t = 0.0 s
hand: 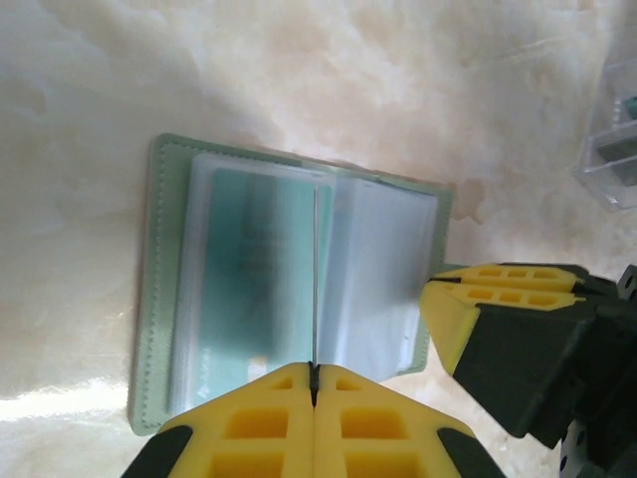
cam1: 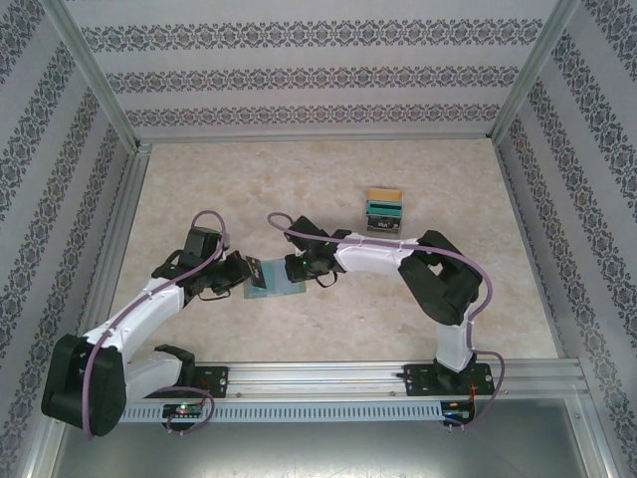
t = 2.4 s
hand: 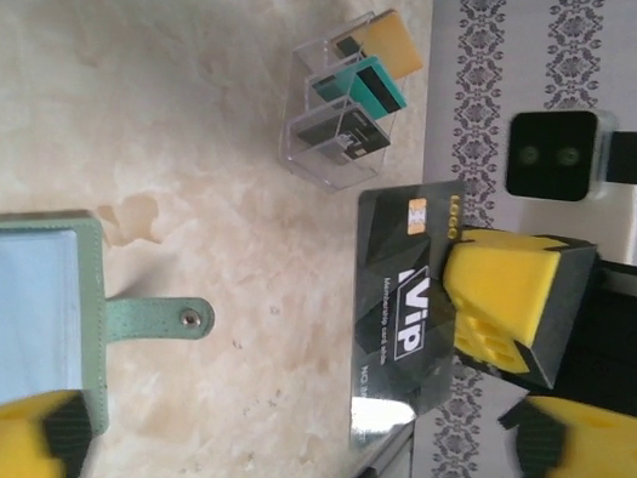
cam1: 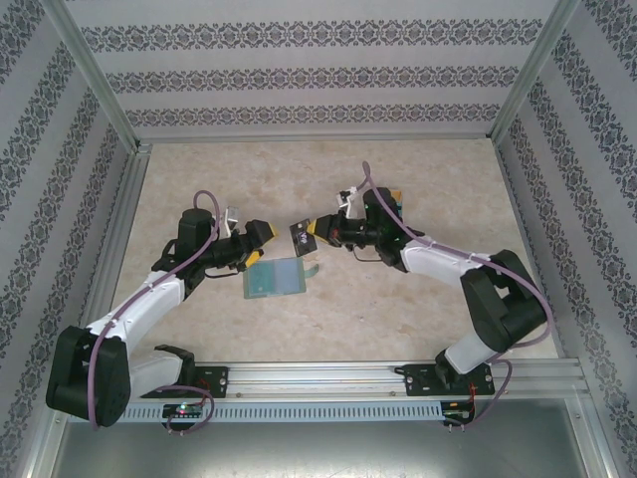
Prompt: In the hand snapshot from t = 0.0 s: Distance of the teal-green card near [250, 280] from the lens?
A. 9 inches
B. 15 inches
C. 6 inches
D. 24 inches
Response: C

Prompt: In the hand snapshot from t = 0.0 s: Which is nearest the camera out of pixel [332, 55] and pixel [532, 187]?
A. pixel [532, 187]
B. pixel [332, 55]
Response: B

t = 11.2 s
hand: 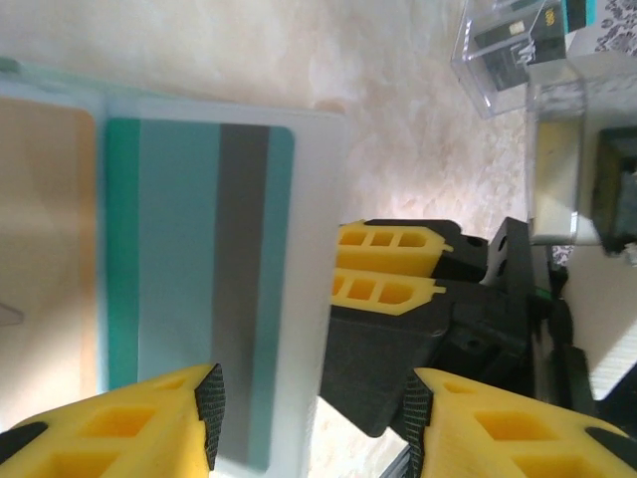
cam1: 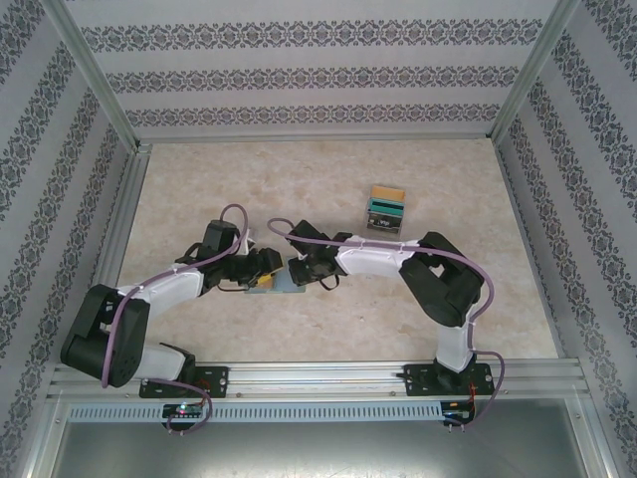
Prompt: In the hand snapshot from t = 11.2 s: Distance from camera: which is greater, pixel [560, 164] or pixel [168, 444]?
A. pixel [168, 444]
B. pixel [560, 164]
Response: B

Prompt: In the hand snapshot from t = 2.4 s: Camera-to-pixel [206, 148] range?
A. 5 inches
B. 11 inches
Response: B

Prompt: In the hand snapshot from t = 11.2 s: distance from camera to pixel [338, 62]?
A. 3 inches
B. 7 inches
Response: B

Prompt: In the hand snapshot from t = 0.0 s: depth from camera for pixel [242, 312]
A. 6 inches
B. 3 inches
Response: A

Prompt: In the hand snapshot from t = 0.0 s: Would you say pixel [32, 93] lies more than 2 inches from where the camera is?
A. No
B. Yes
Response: B

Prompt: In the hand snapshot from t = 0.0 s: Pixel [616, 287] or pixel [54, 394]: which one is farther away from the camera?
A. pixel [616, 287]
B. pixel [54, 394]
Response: A

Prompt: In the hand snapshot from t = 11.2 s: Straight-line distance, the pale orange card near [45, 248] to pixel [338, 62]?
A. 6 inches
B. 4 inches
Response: A

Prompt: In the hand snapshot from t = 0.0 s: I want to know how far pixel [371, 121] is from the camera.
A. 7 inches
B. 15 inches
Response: A

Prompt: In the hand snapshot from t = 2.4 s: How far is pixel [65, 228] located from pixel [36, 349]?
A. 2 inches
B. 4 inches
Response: A

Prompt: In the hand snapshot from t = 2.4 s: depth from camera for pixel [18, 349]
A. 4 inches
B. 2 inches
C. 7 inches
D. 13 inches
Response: C

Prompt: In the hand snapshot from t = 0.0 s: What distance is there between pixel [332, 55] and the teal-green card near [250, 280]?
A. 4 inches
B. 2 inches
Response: A

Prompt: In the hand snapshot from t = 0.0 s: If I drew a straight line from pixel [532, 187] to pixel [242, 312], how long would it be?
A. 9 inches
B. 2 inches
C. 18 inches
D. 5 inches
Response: A

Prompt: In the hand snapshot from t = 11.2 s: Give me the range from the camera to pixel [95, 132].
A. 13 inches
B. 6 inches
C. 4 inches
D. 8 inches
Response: C

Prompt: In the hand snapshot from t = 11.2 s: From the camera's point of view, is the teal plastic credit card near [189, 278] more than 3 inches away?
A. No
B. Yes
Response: B

